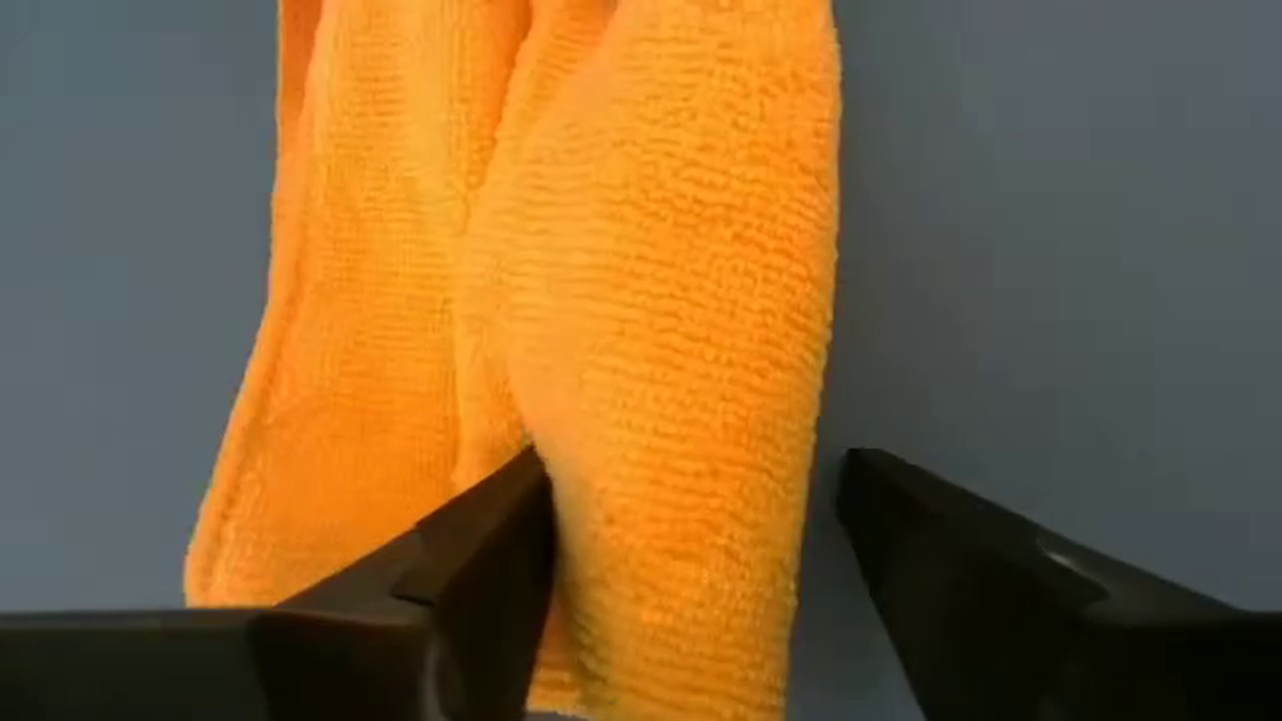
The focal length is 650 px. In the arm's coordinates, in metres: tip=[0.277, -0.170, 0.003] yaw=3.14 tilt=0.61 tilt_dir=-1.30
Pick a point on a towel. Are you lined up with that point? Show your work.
Towel: pixel (682, 343)
Going straight down, the gripper lands at: (706, 479)
Error right in the picture ≈ 0.000 m
Error up in the picture ≈ 0.017 m
Picture right, in the arm's axes = (cos(yaw), sin(yaw)) = (cos(3.14), sin(3.14)) = (-1.000, 0.002)
Picture up, in the arm's axes = (-sin(yaw), cos(yaw)) = (-0.002, -1.000)
Move = error right × picture right + error up × picture up = 0.000 × (-1.000, 0.002) + 0.017 × (-0.002, -1.000) = (0.000, -0.017) m
Target = tip + move = (0.277, -0.170) + (0.000, -0.017) = (0.277, -0.187) m
Distance to move = √(0.000² + (-0.017)²) = 0.017 m
Lined up (within 0.02 m)? 0.017 < 0.02, so yes
